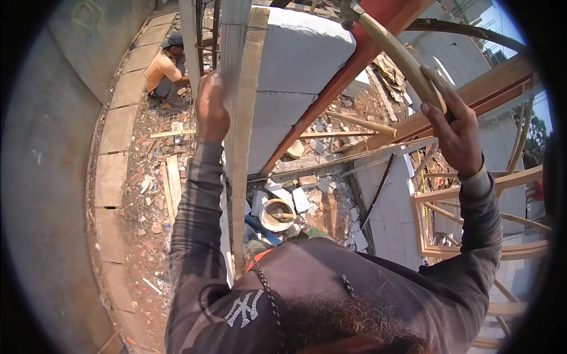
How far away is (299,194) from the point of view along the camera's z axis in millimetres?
1568

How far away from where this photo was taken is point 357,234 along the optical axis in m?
1.678

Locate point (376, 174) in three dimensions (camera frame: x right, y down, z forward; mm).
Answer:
(811, -29, 1370)

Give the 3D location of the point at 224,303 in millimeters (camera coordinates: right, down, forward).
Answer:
(-88, 201, 230)

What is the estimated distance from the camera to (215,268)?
30.6cm

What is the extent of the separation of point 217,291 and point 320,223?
1467 mm

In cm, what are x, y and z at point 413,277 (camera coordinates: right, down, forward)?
(21.8, 16.2, 20.3)

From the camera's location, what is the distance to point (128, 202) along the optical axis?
1336 mm

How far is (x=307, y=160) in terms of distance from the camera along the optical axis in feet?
5.070

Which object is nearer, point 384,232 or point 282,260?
point 282,260

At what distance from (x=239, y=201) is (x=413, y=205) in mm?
1293

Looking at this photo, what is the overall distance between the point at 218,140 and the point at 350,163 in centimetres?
162.5

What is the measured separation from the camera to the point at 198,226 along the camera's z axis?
325mm

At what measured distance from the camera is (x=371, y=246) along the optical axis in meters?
1.649

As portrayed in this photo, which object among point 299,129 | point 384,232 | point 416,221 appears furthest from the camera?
point 384,232

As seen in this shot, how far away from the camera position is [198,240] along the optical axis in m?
0.324

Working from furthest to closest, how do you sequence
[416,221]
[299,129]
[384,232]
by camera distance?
1. [384,232]
2. [416,221]
3. [299,129]

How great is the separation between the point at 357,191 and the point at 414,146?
750 millimetres

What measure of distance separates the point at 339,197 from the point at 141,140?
215.6 cm

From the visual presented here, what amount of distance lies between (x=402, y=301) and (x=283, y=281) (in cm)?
18.2

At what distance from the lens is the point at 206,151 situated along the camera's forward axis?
1.046ft

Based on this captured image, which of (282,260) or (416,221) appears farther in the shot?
(416,221)

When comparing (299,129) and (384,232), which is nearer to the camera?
(299,129)
